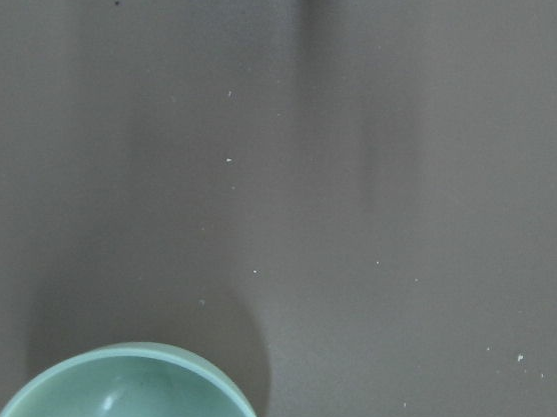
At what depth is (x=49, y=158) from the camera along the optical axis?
254 millimetres

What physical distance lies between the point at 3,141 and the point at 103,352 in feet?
0.437

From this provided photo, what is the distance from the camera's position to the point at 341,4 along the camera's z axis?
10.05 inches

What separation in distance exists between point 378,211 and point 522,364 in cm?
12.4

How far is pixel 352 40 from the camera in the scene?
0.257m

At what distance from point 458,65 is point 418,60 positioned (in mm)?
23

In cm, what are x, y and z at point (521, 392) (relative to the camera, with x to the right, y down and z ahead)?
(14.2, 10.8, 27.6)

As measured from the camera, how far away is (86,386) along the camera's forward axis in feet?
0.788

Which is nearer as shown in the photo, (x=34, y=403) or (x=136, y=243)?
(x=34, y=403)

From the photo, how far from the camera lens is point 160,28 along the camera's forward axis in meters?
0.252

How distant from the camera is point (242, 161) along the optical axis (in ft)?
0.849

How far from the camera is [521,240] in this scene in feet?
0.884

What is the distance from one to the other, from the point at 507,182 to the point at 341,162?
0.316 feet

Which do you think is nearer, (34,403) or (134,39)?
(34,403)

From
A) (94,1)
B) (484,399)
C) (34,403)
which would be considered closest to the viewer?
(34,403)

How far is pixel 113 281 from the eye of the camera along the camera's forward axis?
260 millimetres

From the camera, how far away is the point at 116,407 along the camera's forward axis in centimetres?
25.9

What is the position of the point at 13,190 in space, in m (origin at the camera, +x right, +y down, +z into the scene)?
(-0.147, -0.010, 0.254)

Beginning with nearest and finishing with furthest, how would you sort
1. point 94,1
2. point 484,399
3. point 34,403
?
point 34,403 → point 94,1 → point 484,399

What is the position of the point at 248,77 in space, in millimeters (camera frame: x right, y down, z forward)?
(-16, -73, 256)

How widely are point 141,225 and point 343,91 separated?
0.445 feet

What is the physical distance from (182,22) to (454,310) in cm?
22.4
